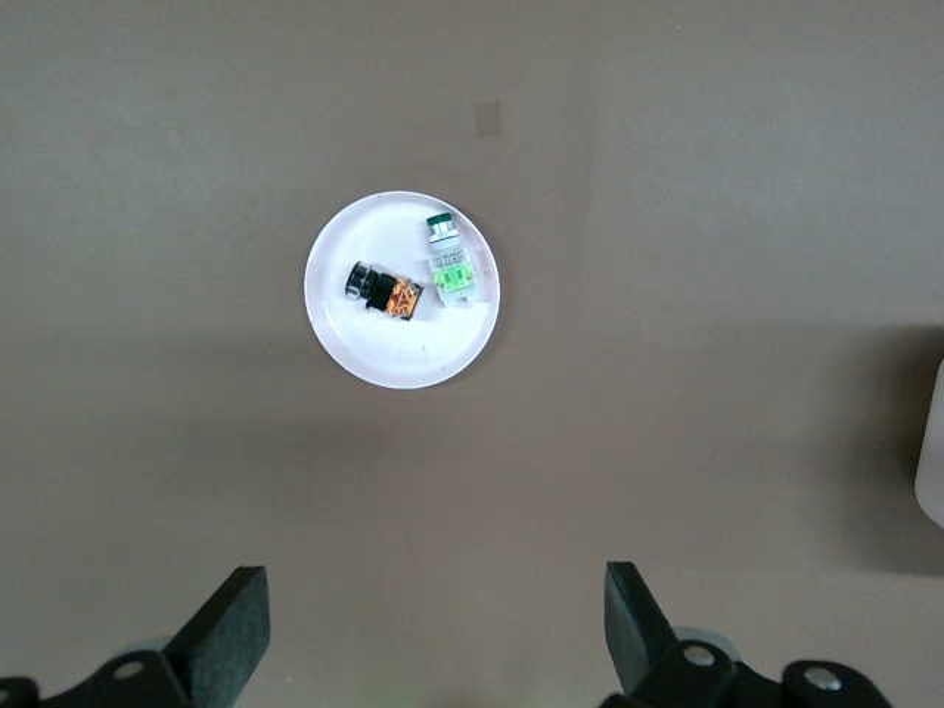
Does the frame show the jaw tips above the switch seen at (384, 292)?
no
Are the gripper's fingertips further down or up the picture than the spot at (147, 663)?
up
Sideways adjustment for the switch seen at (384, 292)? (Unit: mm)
left: 75 mm
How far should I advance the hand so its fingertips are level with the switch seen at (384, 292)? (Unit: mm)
371 mm
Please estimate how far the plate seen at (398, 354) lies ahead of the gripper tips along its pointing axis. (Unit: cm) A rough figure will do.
40 cm
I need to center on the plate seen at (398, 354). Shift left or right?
left
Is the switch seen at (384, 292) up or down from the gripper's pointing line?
up
